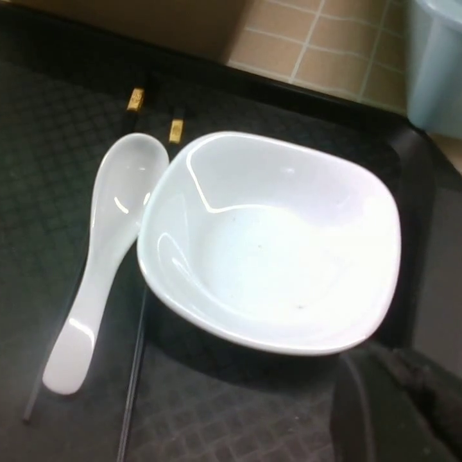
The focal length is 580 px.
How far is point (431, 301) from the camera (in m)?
0.288
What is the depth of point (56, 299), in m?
0.310
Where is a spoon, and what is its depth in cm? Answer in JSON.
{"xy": [136, 159], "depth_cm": 33.4}
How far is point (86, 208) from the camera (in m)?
0.343
